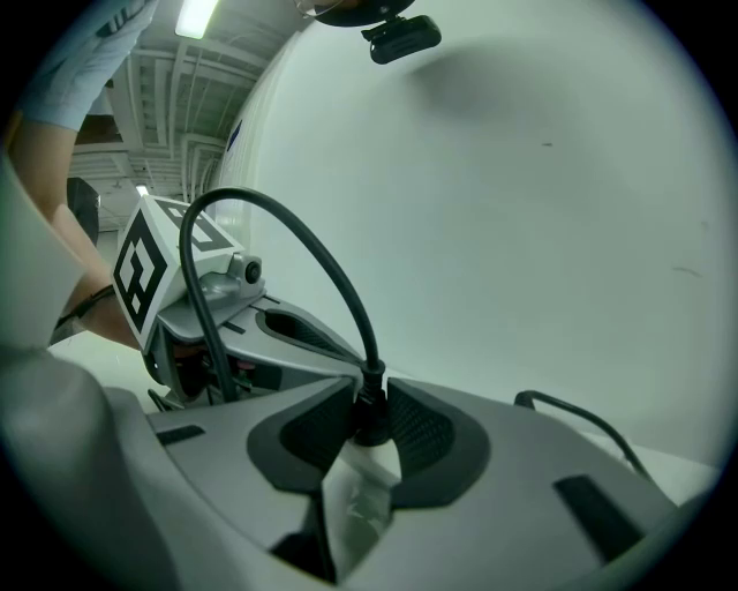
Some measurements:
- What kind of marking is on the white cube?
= It has black and white square patterns, like printed tracking markers.
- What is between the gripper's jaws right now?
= The end of a black cable
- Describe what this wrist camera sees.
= A grey gripper with dark textured pads is in the foreground, with a thick black cable looping up from between them. Behind it is another similar grey device with a marker cube and a small camera, next to someone's bare arm. A plain pale surface fills much of the right side, and a ceiling with lights shows at the upper left.
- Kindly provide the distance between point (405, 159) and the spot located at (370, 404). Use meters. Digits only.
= 0.219
